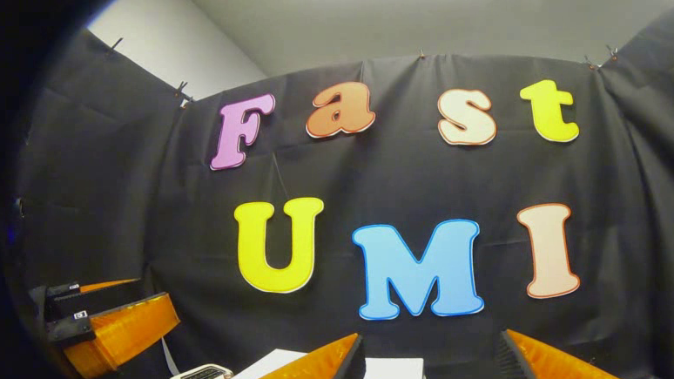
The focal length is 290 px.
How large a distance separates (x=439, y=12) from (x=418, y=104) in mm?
1366

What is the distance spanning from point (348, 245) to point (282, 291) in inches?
10.08

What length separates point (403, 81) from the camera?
2.836ft

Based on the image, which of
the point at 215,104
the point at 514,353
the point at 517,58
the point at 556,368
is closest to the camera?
the point at 556,368

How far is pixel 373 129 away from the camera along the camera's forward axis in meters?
0.830

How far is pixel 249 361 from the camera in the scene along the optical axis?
728 millimetres

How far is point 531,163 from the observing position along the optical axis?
0.662 meters

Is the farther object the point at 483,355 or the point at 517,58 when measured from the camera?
the point at 517,58

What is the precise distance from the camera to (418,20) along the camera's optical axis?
5.271ft

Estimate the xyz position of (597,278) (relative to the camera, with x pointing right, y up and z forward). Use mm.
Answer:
(705, -272, 477)

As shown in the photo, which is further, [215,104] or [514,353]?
[215,104]

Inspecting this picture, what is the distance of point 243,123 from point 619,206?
1.302 meters

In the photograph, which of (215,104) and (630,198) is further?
(215,104)

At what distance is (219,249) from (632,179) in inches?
53.12

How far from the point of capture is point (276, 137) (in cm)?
92.6

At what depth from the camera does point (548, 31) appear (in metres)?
1.317

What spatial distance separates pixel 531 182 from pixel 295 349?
2.960 ft

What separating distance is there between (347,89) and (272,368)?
947mm

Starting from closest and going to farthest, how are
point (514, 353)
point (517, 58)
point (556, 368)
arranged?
1. point (556, 368)
2. point (514, 353)
3. point (517, 58)

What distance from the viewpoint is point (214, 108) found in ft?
3.451

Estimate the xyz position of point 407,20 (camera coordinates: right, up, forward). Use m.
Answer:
(0.368, 1.396, 1.624)

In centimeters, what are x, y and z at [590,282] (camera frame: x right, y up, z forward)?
(68.2, -28.5, 48.4)

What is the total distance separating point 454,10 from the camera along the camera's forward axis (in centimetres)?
145.3
